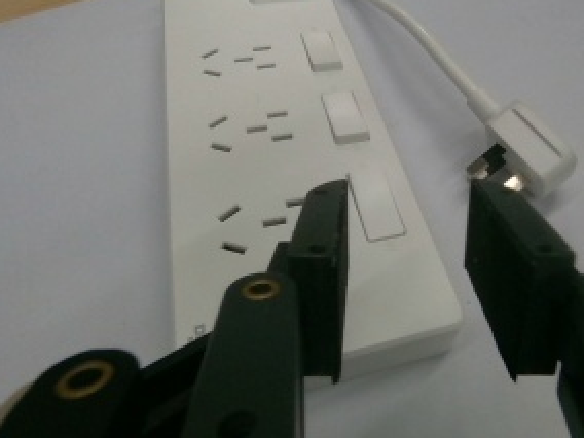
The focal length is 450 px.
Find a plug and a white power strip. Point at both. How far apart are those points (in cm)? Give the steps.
Plug: pixel (529, 151), depth ≈ 16.9 cm
White power strip: pixel (278, 128), depth ≈ 17.5 cm
Gap in the image plane ≈ 9.7 cm
Depth gap = 17.5 − 16.9 = 0.6 cm
Straight-line distance = √(gap in the image plane² + depth gap²) = √(9.7² + 0.6²) = 9.7 cm
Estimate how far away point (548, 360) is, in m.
0.078
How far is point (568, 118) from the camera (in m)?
0.229
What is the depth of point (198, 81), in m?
0.188
